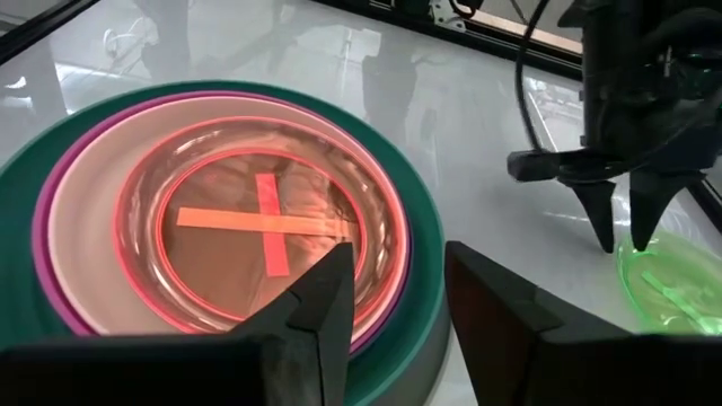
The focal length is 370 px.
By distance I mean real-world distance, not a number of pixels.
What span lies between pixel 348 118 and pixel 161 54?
0.21 meters

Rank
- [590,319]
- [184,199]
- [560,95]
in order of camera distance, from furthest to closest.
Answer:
[560,95] > [184,199] > [590,319]

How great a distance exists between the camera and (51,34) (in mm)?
336

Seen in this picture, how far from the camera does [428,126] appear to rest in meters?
0.39

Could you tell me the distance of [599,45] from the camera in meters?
0.27

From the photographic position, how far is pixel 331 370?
0.231ft

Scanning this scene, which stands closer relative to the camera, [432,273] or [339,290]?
[339,290]

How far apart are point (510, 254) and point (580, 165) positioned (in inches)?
3.59

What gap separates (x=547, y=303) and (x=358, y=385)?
12.7 centimetres

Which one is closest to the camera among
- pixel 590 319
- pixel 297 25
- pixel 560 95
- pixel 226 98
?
pixel 590 319

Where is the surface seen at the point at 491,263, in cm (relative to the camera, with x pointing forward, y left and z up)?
(8.8, -3.2, -1.4)

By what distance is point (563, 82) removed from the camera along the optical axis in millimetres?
560

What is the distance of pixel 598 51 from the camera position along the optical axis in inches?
10.71

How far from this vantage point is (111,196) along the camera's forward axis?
0.19 meters

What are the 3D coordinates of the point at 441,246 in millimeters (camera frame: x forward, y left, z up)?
(233, -52, -27)

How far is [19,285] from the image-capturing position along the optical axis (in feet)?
0.55

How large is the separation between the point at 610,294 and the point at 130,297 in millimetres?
339

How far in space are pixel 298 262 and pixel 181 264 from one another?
0.06 meters

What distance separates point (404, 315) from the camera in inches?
8.00

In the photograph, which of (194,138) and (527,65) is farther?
(527,65)

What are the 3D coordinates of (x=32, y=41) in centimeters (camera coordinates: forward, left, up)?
(32.3, 29.1, 14.5)

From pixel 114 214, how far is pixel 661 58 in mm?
353

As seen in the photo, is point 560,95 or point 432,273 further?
point 560,95
